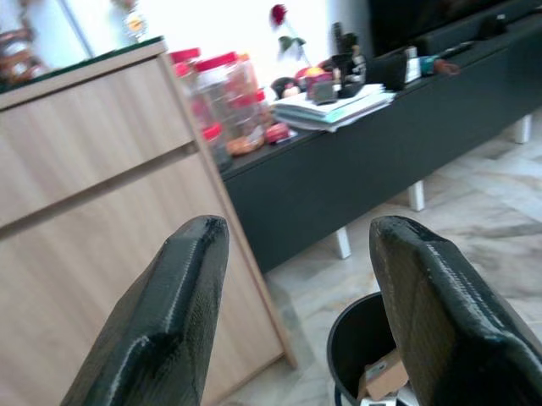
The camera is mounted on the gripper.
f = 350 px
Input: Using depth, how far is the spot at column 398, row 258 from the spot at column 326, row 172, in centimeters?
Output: 91.5 cm.
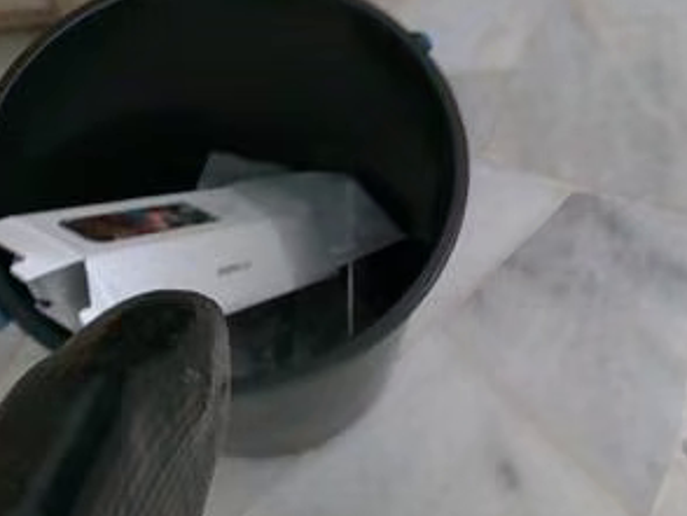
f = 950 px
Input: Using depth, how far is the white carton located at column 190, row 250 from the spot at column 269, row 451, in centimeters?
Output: 20.4 cm.
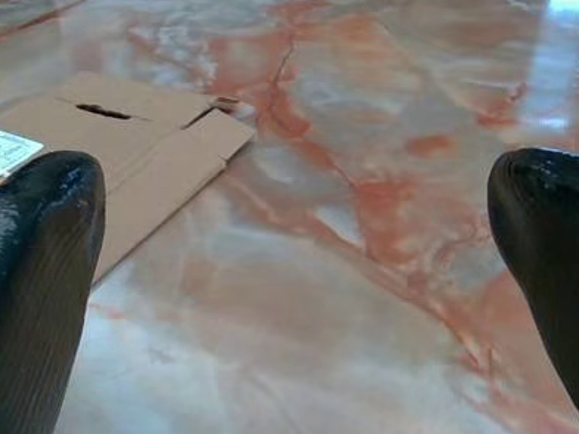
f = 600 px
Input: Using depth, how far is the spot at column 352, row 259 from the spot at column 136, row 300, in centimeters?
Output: 8.2 cm.
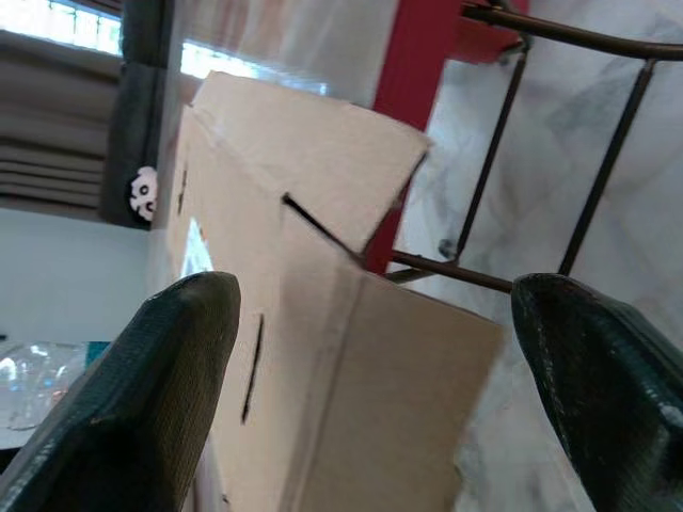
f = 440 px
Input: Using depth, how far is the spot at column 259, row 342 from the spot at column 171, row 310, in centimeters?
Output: 6.2 cm.
